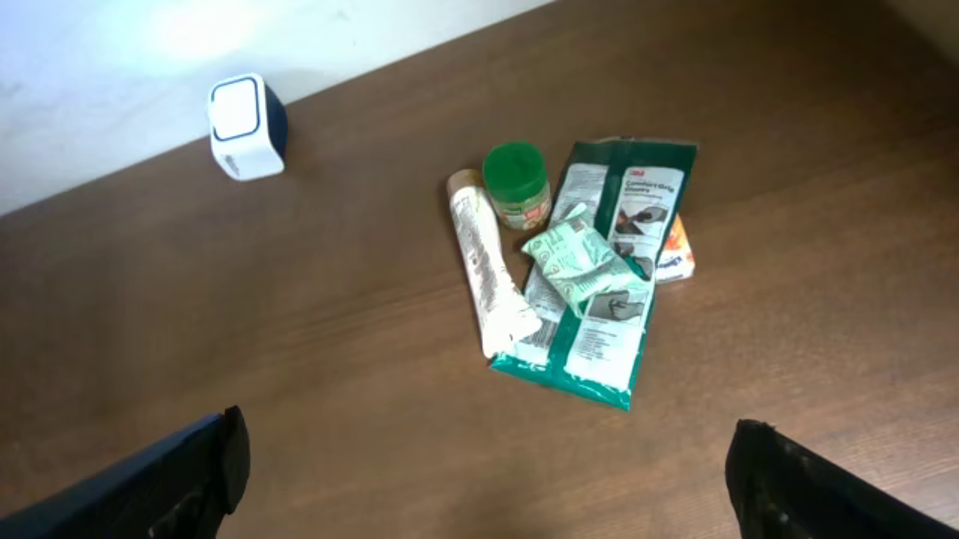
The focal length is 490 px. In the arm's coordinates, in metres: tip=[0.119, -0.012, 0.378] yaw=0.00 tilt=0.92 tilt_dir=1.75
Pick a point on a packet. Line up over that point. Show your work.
Packet: pixel (585, 270)
Spot straight below the gripper: (576, 497)
Gap right in the image ~ 0.028 m
Gap up in the image ~ 0.207 m
Image right, in the arm's axes = (cos(yaw), sin(yaw)) = (cos(0.00), sin(0.00)) = (1.000, 0.000)
Image up, in the arm's axes = (-sin(yaw), cos(yaw)) = (0.000, 1.000)
Move = gap right * image right + gap up * image up = 0.028 * (1.000, 0.000) + 0.207 * (0.000, 1.000) = (0.028, 0.207) m
Target = tip + move = (0.119, -0.012) + (0.028, 0.207) = (0.147, 0.195) m
Distance to move = sqrt(0.028**2 + 0.207**2) = 0.209 m
Lined up to begin with (within 0.02 m)? 0.209 >= 0.02, so no
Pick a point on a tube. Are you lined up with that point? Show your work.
Tube: pixel (507, 316)
Spot straight below the gripper: (576, 497)
Gap right in the image ~ -0.053 m
Gap up in the image ~ 0.164 m
Image right, in the arm's axes = (cos(yaw), sin(yaw)) = (cos(0.00), sin(0.00)) = (1.000, 0.000)
Image up, in the arm's axes = (-sin(yaw), cos(yaw)) = (0.000, 1.000)
Move = gap right * image right + gap up * image up = -0.053 * (1.000, 0.000) + 0.164 * (0.000, 1.000) = (-0.053, 0.164) m
Target = tip + move = (0.119, -0.012) + (-0.053, 0.164) = (0.066, 0.152) m
Distance to move = sqrt((-0.053)**2 + 0.164**2) = 0.172 m
Lined up (within 0.02 m)? 0.172 >= 0.02, so no
